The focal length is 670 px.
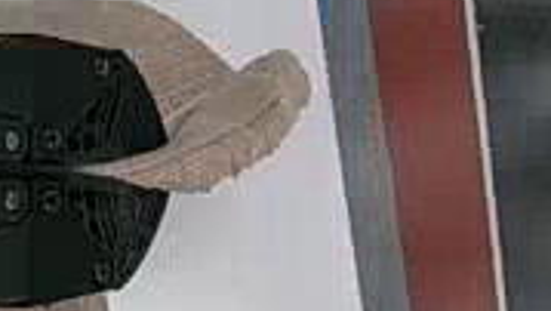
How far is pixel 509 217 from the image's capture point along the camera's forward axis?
3292mm

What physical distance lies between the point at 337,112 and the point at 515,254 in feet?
5.77

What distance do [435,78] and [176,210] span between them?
2423mm

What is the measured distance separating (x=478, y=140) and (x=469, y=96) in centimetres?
21.0

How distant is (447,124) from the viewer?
9.115 feet

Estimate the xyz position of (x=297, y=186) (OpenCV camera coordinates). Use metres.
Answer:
(0.016, 0.021, 0.466)

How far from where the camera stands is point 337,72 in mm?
2078

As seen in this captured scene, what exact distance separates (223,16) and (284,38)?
57mm

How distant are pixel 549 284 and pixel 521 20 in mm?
1572

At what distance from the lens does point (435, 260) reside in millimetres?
2646

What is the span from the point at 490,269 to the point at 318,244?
280.6 cm

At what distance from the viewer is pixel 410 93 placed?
2509 mm

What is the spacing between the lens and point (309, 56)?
1.578ft

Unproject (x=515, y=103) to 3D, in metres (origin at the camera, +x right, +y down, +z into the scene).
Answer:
(1.284, -0.283, 3.427)

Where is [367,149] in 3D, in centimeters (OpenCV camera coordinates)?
(31.6, -2.1, 224.1)

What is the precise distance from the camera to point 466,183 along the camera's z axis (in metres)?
2.90

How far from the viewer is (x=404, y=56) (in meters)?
2.46

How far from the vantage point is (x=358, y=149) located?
7.181ft
